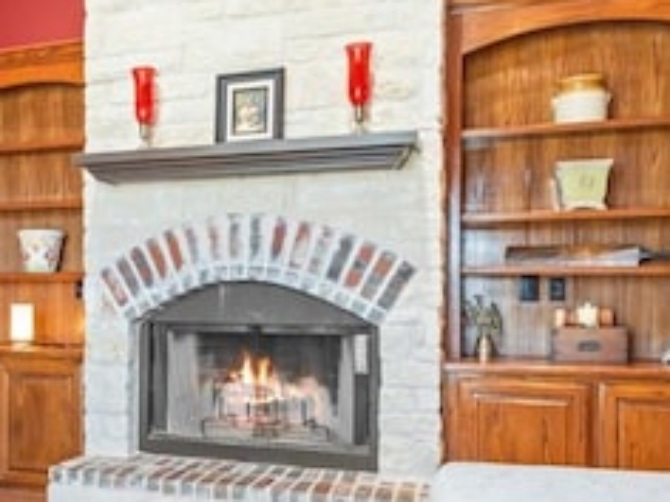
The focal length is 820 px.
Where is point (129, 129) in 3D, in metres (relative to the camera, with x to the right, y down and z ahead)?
(-0.96, -0.57, 3.70)

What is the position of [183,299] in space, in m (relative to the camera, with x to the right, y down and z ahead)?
(-0.71, 0.22, 3.68)

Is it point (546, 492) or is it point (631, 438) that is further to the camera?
point (631, 438)

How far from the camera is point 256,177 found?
3.63 m

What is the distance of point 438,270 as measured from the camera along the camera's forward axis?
11.6 feet

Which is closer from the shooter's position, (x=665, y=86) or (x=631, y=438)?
(x=631, y=438)

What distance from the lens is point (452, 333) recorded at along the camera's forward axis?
3.94 metres

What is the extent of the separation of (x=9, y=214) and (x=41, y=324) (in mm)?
688

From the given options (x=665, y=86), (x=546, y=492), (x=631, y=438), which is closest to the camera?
(x=546, y=492)

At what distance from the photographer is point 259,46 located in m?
3.65

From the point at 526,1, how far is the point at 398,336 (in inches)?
62.1

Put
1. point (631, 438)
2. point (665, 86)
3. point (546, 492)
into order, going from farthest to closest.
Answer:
point (665, 86)
point (631, 438)
point (546, 492)

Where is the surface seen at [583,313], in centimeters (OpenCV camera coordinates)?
(104, 29, 398)

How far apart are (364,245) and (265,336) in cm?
65

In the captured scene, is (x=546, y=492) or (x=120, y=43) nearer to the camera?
(x=546, y=492)

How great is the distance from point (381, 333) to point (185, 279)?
879mm

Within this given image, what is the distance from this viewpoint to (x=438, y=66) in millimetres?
3552

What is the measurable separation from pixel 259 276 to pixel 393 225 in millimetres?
596

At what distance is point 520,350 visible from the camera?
4.13m

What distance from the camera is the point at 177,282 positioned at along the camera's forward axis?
363 centimetres

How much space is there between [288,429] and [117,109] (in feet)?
5.51

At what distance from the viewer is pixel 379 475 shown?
348cm

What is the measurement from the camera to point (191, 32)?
3.69 m
